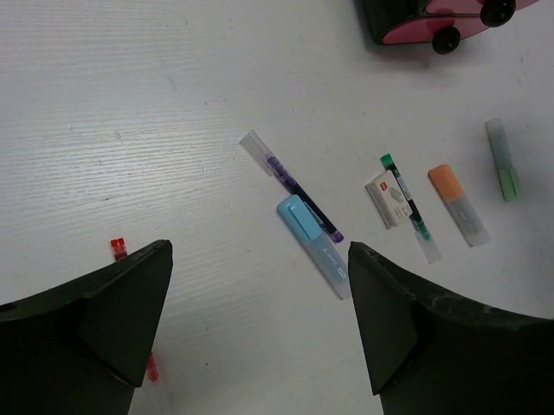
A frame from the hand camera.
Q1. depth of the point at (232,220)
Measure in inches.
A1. Depth: 11.9 inches.

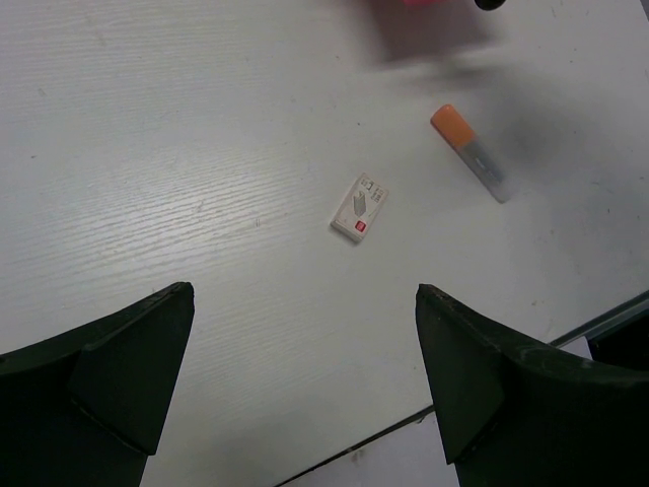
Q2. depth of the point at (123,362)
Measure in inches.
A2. Depth: 3.8 inches.

